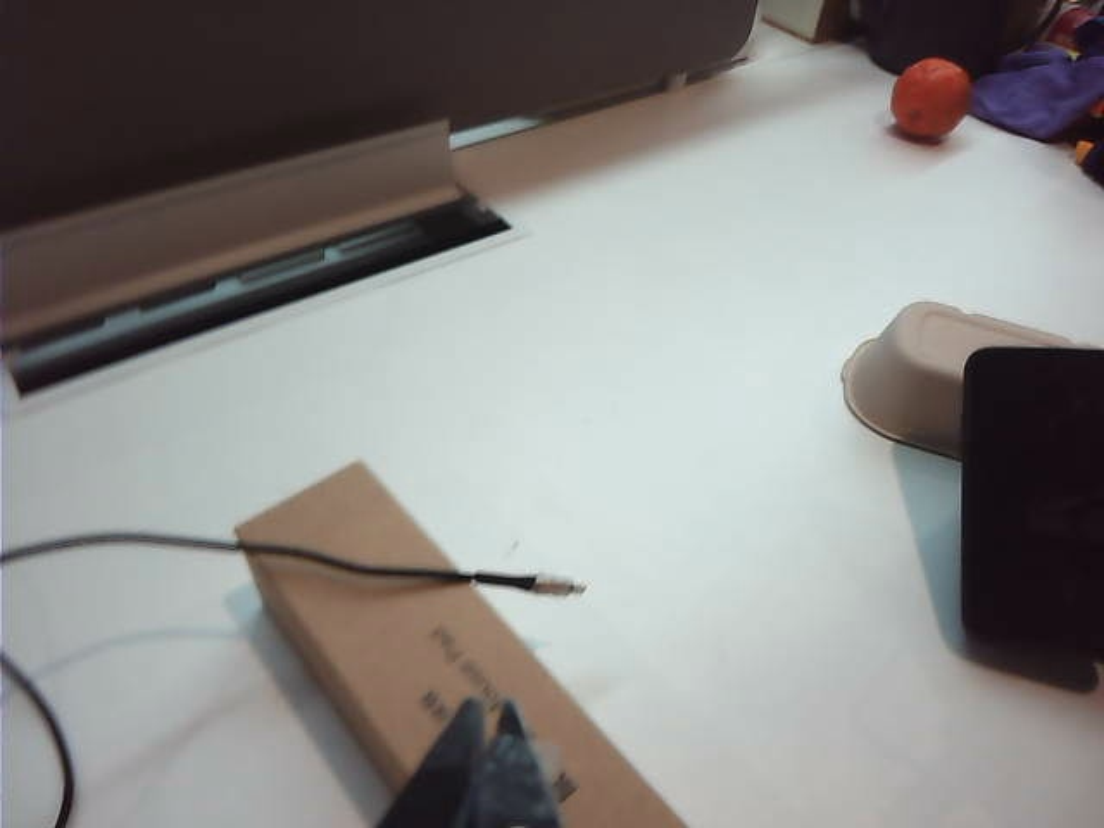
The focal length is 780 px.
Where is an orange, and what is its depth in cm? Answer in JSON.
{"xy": [930, 97], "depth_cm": 80.4}
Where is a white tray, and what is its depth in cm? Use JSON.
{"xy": [923, 370], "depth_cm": 49.9}
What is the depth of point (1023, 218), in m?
0.737
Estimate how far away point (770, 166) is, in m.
0.781
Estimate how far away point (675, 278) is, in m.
0.635
